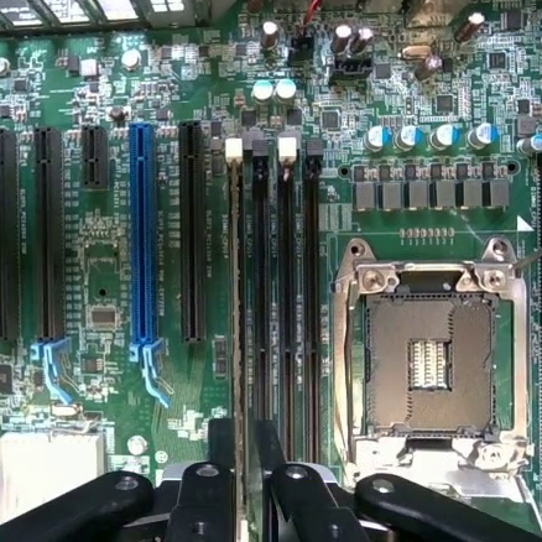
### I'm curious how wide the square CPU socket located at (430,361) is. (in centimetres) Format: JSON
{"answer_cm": 4.9}

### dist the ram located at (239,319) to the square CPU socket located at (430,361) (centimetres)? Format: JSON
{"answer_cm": 8.0}

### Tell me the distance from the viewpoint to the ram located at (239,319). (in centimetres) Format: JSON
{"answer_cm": 20.3}

